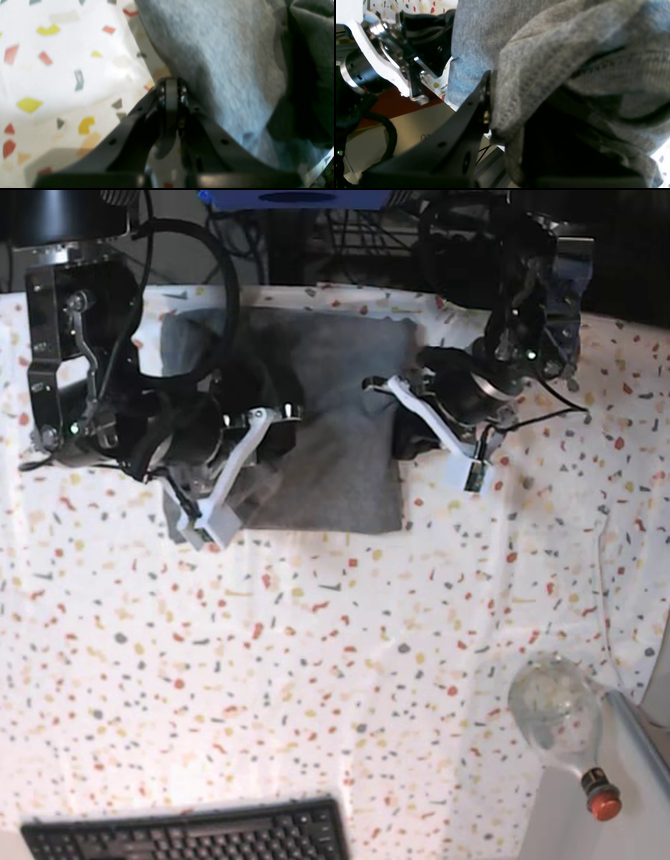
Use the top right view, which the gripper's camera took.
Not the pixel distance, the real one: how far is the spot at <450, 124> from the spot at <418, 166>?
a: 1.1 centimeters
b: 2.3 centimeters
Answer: b
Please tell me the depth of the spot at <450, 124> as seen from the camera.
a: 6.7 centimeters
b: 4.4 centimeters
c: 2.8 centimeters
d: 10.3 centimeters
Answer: a
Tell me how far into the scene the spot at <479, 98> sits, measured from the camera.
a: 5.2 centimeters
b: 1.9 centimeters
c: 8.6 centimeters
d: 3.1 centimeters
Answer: c
